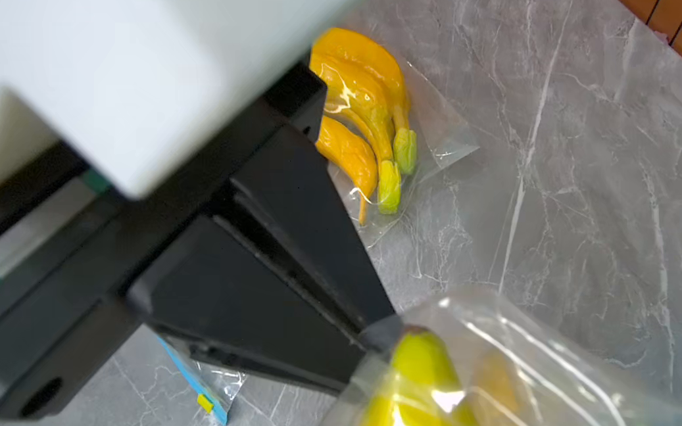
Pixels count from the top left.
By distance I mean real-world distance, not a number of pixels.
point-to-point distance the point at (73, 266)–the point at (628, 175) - 43 cm
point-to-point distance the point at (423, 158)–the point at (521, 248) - 12 cm
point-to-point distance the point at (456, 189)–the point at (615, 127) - 17 cm
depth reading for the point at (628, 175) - 37 cm
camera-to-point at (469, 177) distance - 40 cm
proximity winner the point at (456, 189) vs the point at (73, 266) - the point at (73, 266)
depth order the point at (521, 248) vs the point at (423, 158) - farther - the point at (423, 158)
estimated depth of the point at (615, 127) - 40 cm
